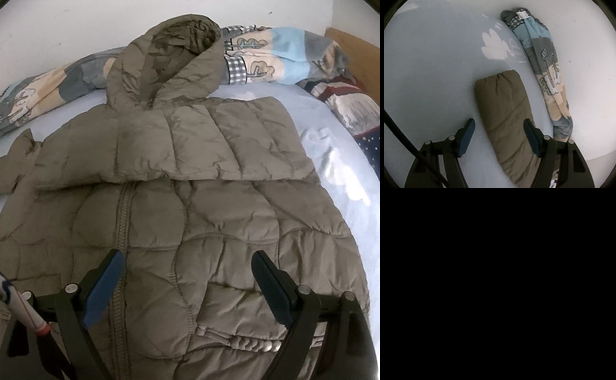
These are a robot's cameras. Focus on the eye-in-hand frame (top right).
<question>How far does the camera sit from the rolled patterned blanket seen at (546, 69)? I need it in cm. Digits only.</question>
<answer>34.5</answer>
<question>Does the surface at (507, 167) sit beyond the 8 cm mark from the camera? (Y/N)</question>
<answer>Y.</answer>
<question>Work out whether the surface at (491, 42) or the surface at (512, 24) is the more distant one.</question>
<answer>surface at (512, 24)</answer>
<question>The surface at (490, 69) is how far from the rolled patterned blanket seen at (546, 69)? I need it in cm. Digits only.</question>
<answer>29.1</answer>
<question>Measure the surface at (512, 24) to the surface at (431, 52), straight line. I need it in cm. Digits only.</question>
<answer>38.7</answer>
